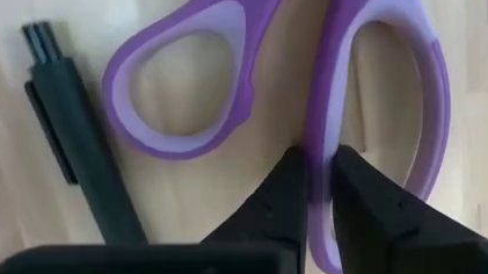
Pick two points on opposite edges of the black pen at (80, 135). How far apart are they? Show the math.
Actual size ~ 1.1 cm
Edges: (52, 148), (99, 128)
Size in the image = sqrt((99 - 52)**2 + (148 - 128)**2) = 51 px
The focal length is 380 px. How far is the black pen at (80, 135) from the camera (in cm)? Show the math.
Depth = focal length * actual size / size in the image = 380 * 1.1 / 51 = 8.2 cm
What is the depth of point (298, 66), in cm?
9.6
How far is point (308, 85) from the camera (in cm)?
9.8
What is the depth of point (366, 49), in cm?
9.9
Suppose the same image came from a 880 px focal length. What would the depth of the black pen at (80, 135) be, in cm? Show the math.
Depth = focal length * actual size / size in the image = 880 * 1.1 / 51 = 19.0 cm
